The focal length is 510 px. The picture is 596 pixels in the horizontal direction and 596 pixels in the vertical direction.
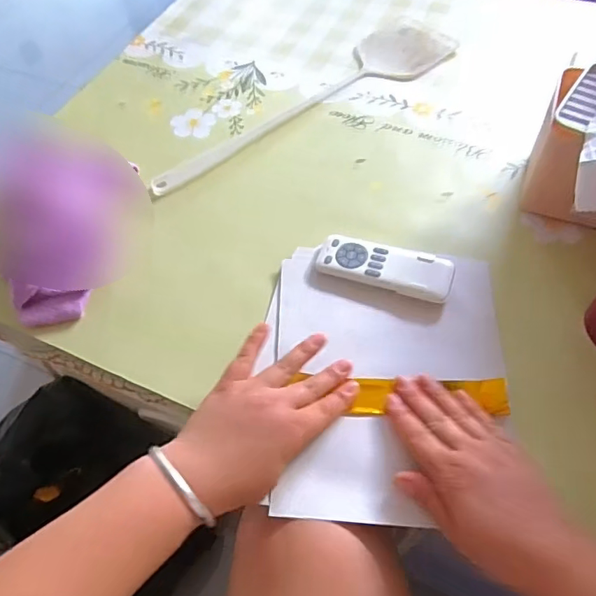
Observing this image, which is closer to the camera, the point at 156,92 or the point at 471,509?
the point at 471,509

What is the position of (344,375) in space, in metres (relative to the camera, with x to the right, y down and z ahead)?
(0.039, 0.065, 0.425)

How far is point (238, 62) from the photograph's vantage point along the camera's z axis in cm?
71.3

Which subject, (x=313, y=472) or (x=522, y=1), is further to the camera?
(x=522, y=1)

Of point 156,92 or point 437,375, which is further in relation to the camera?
point 156,92

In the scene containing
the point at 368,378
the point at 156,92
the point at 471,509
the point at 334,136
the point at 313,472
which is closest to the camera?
the point at 471,509

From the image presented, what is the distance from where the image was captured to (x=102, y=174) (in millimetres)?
482

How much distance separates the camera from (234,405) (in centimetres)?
36.2

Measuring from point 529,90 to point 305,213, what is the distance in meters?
0.332

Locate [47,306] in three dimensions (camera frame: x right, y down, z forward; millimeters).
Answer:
(-234, 8, 475)

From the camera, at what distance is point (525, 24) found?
0.705 meters

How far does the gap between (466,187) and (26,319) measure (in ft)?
1.509

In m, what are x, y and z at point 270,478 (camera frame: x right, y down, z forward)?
(-0.019, 0.127, 0.356)

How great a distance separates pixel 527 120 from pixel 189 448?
0.526m

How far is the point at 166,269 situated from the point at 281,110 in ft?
0.904

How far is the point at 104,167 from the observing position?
482mm

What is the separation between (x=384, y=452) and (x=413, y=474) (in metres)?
0.027

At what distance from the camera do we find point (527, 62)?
0.650 metres

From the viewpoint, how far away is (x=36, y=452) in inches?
28.05

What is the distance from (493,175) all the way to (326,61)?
0.295 m

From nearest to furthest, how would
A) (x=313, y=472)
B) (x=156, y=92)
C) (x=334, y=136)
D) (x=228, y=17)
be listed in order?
(x=313, y=472)
(x=334, y=136)
(x=156, y=92)
(x=228, y=17)

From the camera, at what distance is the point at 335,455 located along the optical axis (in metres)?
0.399

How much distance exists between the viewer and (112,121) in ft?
2.148
